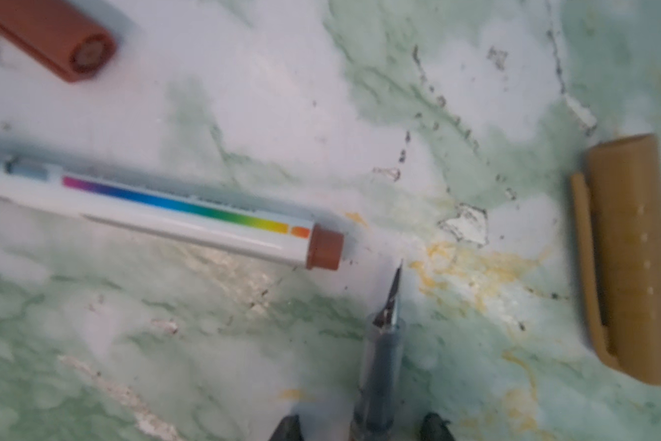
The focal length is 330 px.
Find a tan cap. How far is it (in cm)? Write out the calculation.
Position in the image: (626, 257)
Edges: (612, 140), (631, 376)
Span in the image = √((631 - 612)² + (376 - 140)²) = 237 px
Real span ≈ 5.6 cm
Depth = focal length × real span / span in the image = 330 × 5.6 / 237 = 7.8 cm
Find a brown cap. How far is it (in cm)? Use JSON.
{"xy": [25, 21], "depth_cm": 6.6}
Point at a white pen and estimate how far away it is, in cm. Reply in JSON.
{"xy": [113, 200], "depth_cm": 7.4}
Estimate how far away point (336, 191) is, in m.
0.083
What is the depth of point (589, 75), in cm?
7.8
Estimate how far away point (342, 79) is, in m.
0.077
